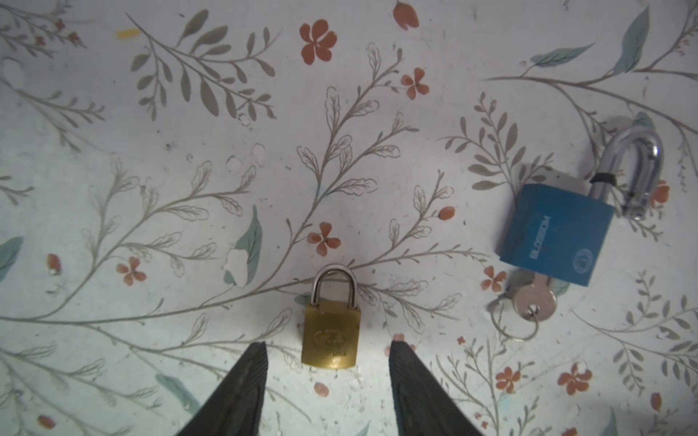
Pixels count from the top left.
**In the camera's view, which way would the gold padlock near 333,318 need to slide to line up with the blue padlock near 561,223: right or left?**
right

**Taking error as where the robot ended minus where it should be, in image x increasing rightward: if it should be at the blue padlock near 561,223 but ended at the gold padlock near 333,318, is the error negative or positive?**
negative

